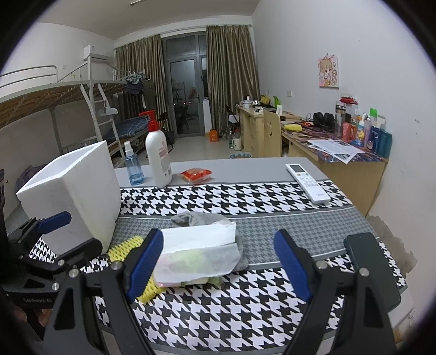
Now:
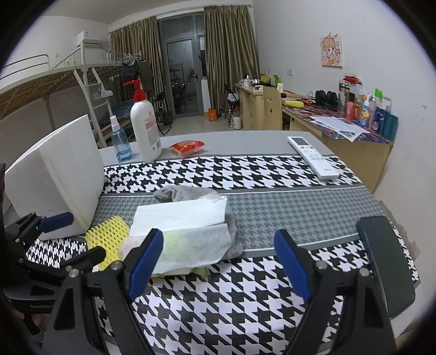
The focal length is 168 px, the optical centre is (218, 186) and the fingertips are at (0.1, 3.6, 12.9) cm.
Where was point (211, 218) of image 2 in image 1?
[225, 239]
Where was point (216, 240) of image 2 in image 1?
[228, 256]
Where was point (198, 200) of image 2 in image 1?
[212, 225]
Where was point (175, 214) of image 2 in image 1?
[194, 236]
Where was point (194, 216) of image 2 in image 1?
[210, 238]
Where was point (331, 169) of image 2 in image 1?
[323, 194]
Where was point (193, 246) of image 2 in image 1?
[210, 260]
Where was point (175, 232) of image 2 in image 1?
[195, 250]
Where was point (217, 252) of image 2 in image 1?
[229, 265]
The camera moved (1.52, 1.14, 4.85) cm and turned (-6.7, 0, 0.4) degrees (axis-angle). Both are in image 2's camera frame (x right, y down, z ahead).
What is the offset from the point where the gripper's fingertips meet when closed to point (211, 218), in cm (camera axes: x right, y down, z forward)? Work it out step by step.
Match in image 1: (225, 239)
Lens distortion: small
With the camera's turn undone = (225, 239) rotated by (6.7, 0, -0.4) degrees = (225, 218)
Shift in x = 225 - 211 = 14 px
Pixels from centre = 225 - 218 = 7 px
Depth = (focal length · move right - pixels from centre · move ahead) / shift = (168 · 1.52 - 7 · 4.85) / 14 = (255.36 - 33.95) / 14 = 221.41 / 14 = 15.8 cm
Right of the camera = (x - centre x) · depth / focal length = (211 - 218) · 15.8 / 168 = -0.7 cm
Down from the camera = (y - centre y) · depth / focal length = (218 - 186) · 15.8 / 168 = 3.0 cm
From the fingertips = (right, down, depth) - fingertips = (-0.7, 3.0, 15.8) - (0.1, 3.6, 12.9) = (-0.8, -0.6, 2.9) cm
Would the fingertips close on that exact spot? no
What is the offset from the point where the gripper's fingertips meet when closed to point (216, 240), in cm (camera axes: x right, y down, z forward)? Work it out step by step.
Match in image 1: (228, 256)
Lens distortion: too large to triangulate
Depth by eye ≈ 15.3 cm
Right of the camera ≈ -0.2 cm
Down from the camera ≈ 5.1 cm
From the fingertips = (right, down, depth) - fingertips = (-0.2, 5.1, 15.3) - (0.1, 3.6, 12.9) = (-0.3, 1.5, 2.4) cm
Would the fingertips close on that exact spot? no
